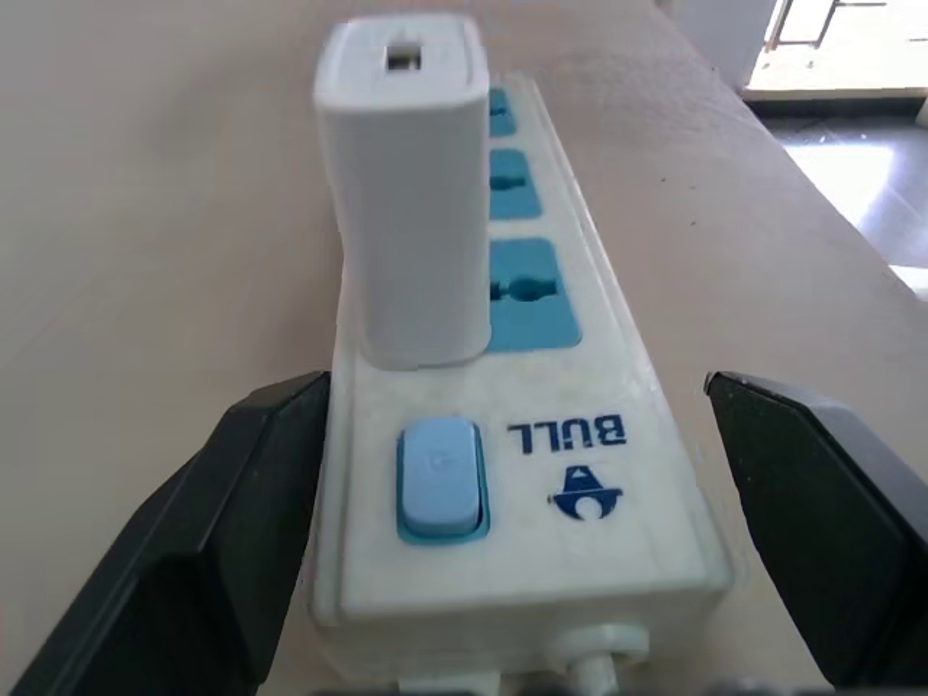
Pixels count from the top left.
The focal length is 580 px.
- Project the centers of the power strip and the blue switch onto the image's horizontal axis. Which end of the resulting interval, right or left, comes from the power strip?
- right
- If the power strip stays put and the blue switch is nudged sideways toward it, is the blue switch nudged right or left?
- right
